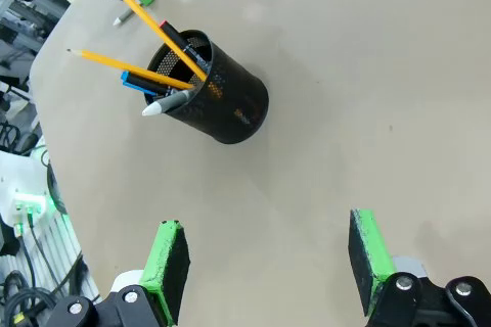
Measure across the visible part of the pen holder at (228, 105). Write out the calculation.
Real size ≈ 12.6 cm
Edge pixels: (157, 50), (255, 131)
Size in pixels = √((255 - 157)² + (131 - 50)²) = 127 px
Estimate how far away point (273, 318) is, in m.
0.31
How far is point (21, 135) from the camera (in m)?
2.34
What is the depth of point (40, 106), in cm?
64.6
